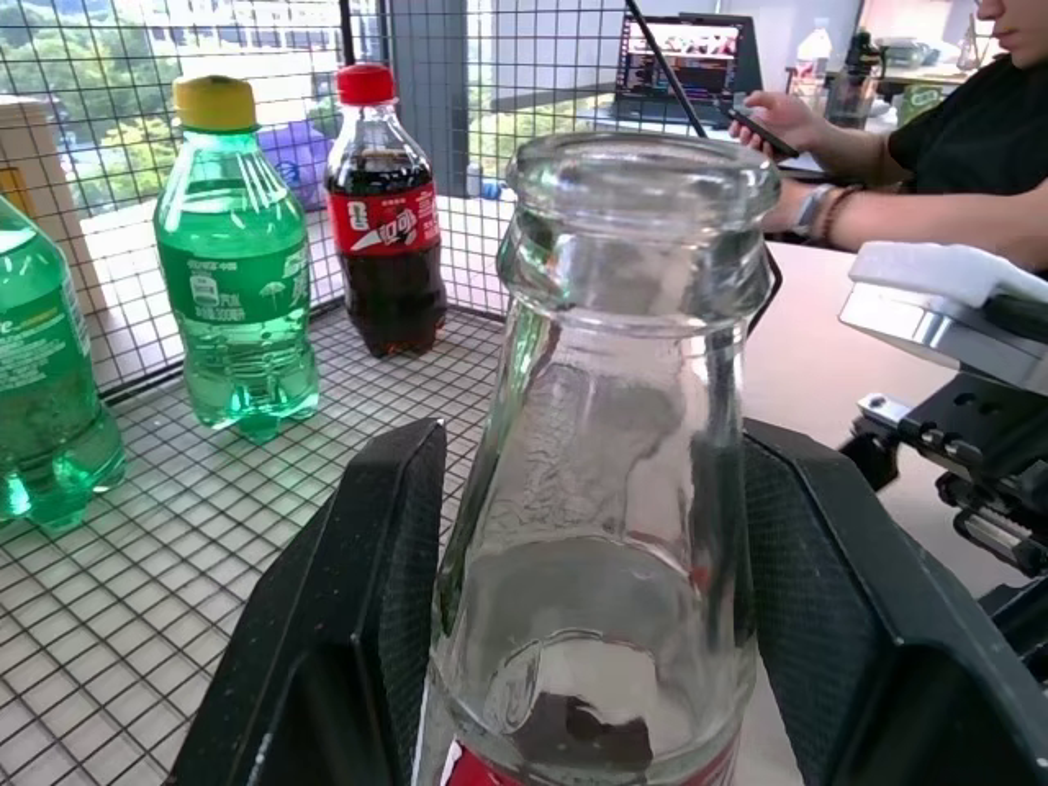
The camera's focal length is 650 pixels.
How much jaw opening does the bottle at (226, 220) require?
1: 3 cm
2: 2 cm
3: 6 cm
4: 4 cm
3
Give the depth of the bottle at (226, 220) relative to the camera.
1: 26 cm
2: 13 cm
1
Quick question, how long is the bottle at (226, 220)?
1: 32 cm
2: 16 cm
3: 8 cm
2
